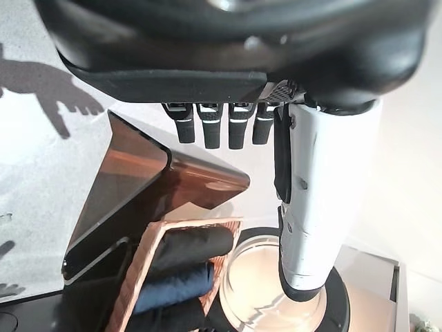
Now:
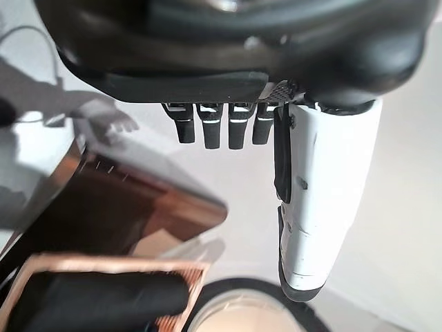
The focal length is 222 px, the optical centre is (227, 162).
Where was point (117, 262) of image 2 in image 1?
[195, 221]
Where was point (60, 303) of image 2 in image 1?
[170, 249]
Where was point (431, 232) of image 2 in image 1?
[403, 178]
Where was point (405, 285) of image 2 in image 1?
[379, 222]
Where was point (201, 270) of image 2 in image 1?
[239, 221]
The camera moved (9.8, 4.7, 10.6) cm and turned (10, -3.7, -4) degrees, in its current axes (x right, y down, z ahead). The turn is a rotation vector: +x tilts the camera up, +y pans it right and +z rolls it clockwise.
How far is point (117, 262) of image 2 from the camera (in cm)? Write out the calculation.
Same point in image 1: (195, 221)
Lens distortion: small
Corrected for the turn = (195, 221) rotated by (-10, 3.7, 4) degrees = (202, 262)
Shift in x = 202 − 117 = 85 px
Pixels from centre = 202 − 227 = -25 px
Depth = (focal length × move right − pixels from centre × move ahead) / shift = (222 × 9.8 − (-25) × 10.6) / 85 = (2175.6 − (-265)) / 85 = 2440.6 / 85 = 28.7 cm
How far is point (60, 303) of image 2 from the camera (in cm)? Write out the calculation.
Same point in image 1: (170, 249)
Lens distortion: small
Corrected for the turn = (170, 249) rotated by (-10, 3.7, 4) degrees = (173, 291)
Shift in x = 173 − 60 = 113 px
Pixels from centre = 173 − 227 = -54 px
Depth = (focal length × move right − pixels from centre × move ahead) / shift = (222 × 9.8 − (-54) × 10.6) / 113 = (2175.6 − (-572.4)) / 113 = 2748 / 113 = 24.3 cm
